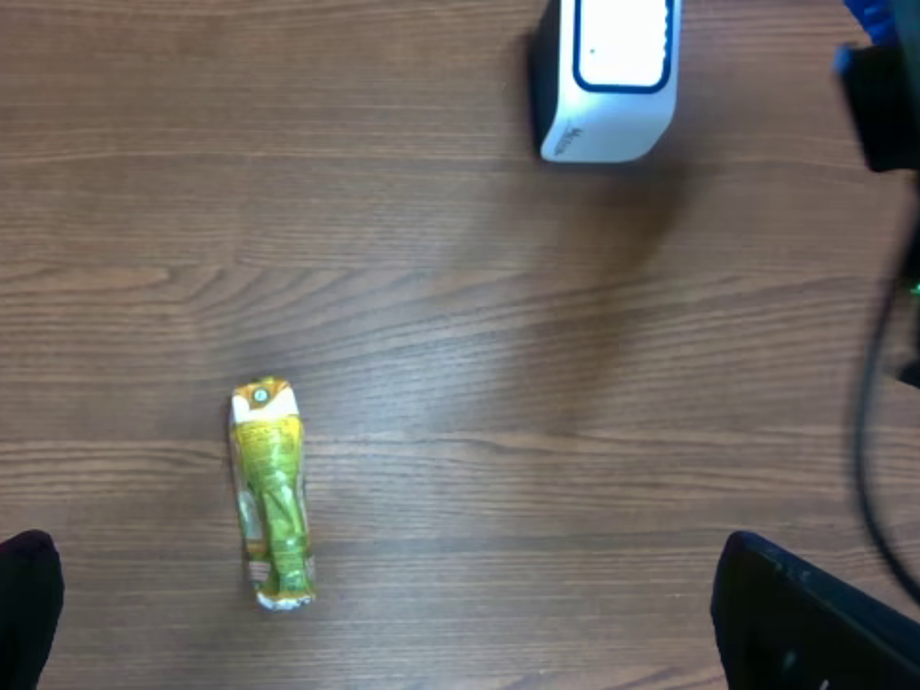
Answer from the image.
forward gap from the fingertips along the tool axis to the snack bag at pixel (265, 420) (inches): 9.8
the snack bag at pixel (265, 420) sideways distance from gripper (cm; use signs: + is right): -6.7
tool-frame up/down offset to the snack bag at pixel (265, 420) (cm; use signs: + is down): 13.4
